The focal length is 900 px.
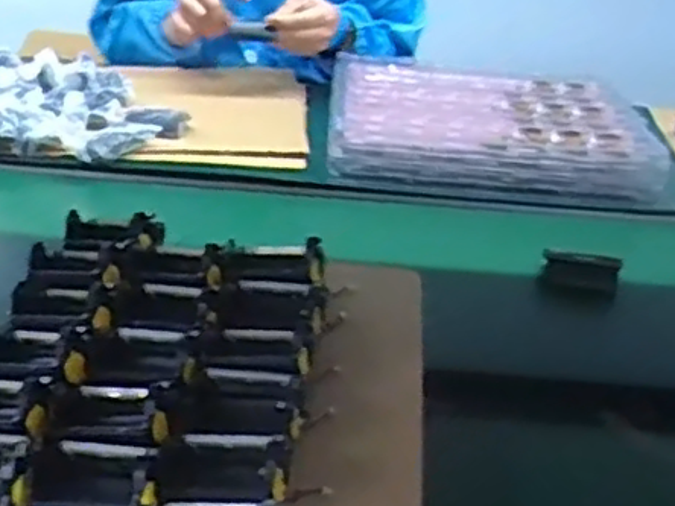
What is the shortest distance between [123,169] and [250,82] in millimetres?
334

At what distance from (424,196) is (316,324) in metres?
0.351

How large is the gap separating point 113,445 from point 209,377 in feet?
0.290

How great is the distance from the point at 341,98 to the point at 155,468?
693 mm

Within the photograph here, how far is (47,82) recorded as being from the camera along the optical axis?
3.695ft

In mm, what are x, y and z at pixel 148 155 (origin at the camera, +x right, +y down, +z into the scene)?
(-210, -107, 994)

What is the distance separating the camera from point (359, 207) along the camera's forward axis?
95.5 cm

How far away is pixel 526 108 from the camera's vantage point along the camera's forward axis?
1.123m

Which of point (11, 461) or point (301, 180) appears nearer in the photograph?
point (11, 461)

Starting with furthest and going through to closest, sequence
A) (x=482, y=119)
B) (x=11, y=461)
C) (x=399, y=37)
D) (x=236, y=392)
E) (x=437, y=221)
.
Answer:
(x=399, y=37)
(x=482, y=119)
(x=437, y=221)
(x=236, y=392)
(x=11, y=461)

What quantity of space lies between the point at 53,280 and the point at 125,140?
400 mm

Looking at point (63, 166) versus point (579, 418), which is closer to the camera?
point (579, 418)

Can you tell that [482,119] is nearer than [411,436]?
No

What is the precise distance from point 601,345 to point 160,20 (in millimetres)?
753

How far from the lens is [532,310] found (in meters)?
0.920

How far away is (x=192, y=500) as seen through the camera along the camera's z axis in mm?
497

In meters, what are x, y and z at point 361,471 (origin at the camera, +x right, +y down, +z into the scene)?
(0.015, 0.135, 0.549)

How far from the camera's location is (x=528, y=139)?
103.3cm

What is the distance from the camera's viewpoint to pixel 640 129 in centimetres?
106.1

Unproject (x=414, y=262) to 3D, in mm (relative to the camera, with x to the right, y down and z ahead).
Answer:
(80, 10, 949)

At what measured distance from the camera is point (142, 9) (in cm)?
129.5

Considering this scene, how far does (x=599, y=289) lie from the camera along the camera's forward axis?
86.5cm

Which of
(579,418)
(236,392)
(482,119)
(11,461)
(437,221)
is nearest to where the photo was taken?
(11,461)
